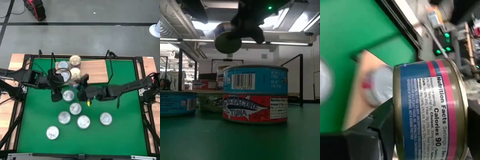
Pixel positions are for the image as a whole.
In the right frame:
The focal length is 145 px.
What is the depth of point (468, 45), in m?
3.043
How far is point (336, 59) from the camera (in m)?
0.284
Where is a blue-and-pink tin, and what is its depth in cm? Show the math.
Location: (431, 111)
Opposite edges: (394, 110), (467, 109)
Span in the image = √((467 - 394)² + (110 - 109)²) = 73 px
True span ≈ 4.4 cm
Distance = focal length × true span / span in the image = 145 × 4.4 / 73 = 8.7 cm
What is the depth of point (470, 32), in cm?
330.3
